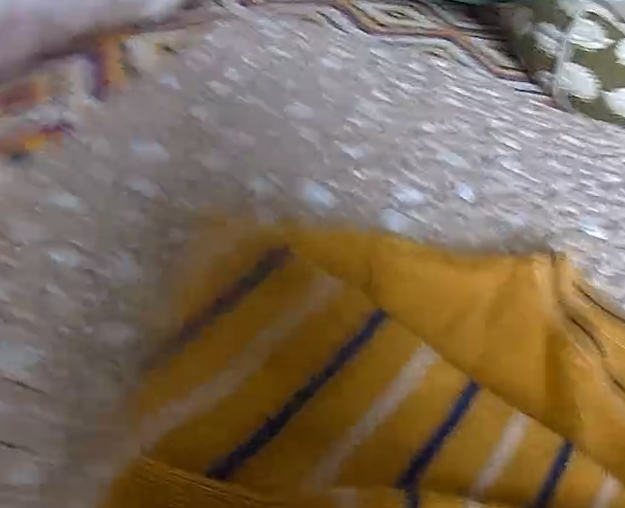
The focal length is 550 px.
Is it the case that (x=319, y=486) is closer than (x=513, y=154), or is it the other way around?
(x=319, y=486)

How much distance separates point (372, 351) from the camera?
17.8 cm

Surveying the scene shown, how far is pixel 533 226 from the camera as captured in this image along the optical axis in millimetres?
290

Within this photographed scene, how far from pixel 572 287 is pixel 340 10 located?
407 mm

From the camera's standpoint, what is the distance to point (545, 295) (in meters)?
0.24

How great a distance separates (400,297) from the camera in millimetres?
211

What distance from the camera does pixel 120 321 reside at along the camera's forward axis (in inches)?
7.86

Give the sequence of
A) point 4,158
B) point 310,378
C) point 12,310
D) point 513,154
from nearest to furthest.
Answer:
point 310,378 → point 12,310 → point 4,158 → point 513,154

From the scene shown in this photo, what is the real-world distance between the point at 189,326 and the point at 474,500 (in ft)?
0.34

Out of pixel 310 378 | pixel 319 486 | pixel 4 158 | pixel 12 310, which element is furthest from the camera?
pixel 4 158

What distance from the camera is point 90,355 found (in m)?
0.19

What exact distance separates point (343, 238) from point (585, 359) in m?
0.11

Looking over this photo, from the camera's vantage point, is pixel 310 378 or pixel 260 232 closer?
pixel 310 378

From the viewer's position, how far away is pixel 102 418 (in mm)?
168

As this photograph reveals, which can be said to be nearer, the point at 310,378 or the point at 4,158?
the point at 310,378

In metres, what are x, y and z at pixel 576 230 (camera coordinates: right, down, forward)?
(0.155, -0.023, 0.298)

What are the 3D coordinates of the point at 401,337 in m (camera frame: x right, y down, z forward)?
(0.030, 0.027, 0.184)

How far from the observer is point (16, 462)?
0.15 meters

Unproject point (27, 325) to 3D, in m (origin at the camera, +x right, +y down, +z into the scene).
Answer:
(-0.109, 0.024, 0.191)

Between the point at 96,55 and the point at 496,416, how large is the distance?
39.6cm

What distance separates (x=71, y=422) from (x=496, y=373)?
153 mm

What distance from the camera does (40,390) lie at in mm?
171

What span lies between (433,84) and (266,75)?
12.5 centimetres
